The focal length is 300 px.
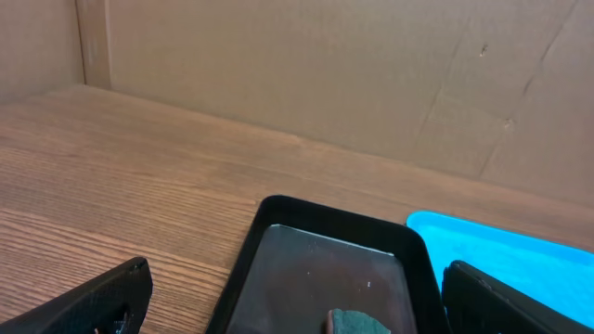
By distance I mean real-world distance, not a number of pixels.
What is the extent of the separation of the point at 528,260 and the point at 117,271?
0.49 meters

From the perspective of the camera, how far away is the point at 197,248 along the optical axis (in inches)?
12.53

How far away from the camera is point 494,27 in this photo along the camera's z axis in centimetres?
49.8

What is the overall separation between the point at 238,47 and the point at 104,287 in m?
0.57

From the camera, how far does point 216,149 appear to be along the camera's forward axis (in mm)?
514

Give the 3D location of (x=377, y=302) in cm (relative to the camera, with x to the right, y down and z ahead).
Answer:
(7.9, 13.5, 30.0)

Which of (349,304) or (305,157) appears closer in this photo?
(349,304)

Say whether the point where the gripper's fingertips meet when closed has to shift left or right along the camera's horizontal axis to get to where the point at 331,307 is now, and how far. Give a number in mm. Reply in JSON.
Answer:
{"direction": "right", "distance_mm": 33}

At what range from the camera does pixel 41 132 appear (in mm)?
455

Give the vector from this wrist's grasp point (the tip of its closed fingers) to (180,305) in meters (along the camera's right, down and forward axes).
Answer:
(-0.101, 0.086, 0.164)

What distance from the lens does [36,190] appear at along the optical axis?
0.35 meters

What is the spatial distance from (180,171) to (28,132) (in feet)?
0.80

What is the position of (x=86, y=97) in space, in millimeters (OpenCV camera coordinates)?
(-421, -139, 595)

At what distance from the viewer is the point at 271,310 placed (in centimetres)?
27.1

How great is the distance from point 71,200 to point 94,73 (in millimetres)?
439

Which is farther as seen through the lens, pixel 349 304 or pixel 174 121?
pixel 174 121

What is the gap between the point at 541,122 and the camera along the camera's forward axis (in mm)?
550

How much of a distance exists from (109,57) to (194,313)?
1.991 ft

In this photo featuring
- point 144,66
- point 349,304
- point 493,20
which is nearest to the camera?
point 349,304

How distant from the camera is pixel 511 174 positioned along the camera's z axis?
23.62 inches

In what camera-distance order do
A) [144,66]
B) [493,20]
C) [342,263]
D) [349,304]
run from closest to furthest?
[349,304]
[342,263]
[493,20]
[144,66]

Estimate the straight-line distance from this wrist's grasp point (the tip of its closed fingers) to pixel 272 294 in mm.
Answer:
210

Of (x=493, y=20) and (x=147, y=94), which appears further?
(x=147, y=94)

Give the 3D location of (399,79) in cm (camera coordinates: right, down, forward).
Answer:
(18.8, -16.4, 55.8)

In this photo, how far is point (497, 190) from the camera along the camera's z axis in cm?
58.6

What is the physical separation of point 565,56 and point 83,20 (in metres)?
0.90

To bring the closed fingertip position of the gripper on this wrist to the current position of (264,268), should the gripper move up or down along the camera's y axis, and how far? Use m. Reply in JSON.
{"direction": "down", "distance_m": 0.070}
